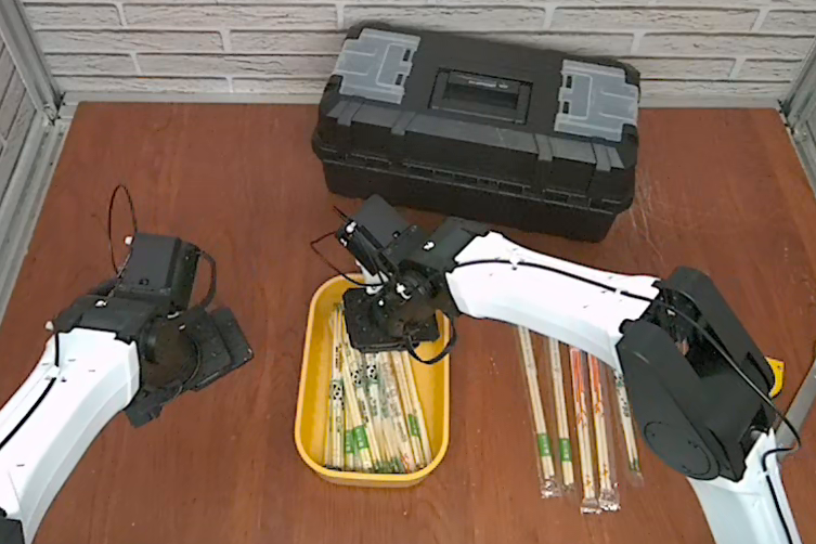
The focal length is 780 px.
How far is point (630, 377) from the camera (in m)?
0.542
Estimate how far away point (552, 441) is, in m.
0.893
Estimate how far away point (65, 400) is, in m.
0.527
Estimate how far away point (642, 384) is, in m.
0.537
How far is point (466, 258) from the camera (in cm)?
68.1
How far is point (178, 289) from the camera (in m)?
0.711
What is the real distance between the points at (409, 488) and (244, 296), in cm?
32.5
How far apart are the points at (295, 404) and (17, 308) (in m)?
0.413
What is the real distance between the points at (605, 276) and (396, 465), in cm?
38.9
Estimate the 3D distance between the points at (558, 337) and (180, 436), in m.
0.493
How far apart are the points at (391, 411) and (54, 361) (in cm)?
43.8
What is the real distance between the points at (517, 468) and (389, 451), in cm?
14.5
